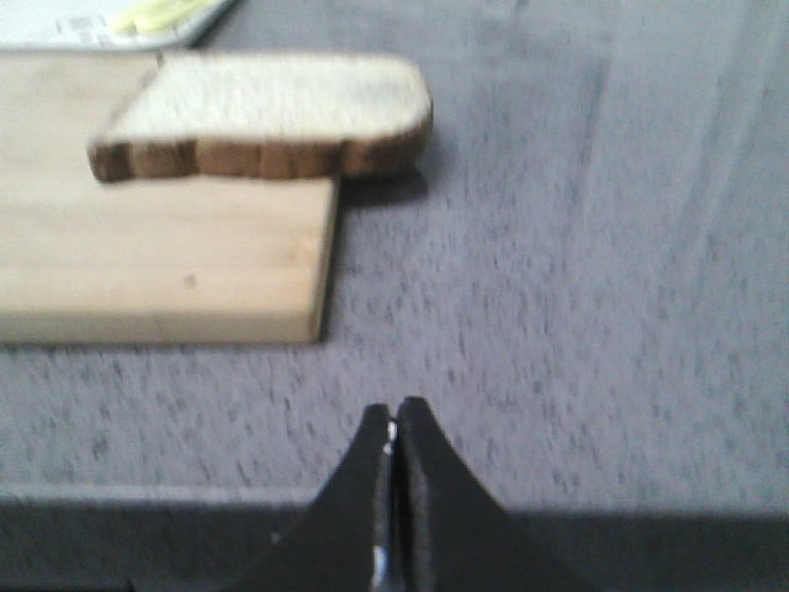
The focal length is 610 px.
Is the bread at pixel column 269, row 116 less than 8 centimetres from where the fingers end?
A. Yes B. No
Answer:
B
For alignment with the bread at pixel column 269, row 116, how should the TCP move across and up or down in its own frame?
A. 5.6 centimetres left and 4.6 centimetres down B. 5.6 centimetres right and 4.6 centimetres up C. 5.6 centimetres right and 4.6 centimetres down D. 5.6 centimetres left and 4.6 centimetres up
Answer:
D
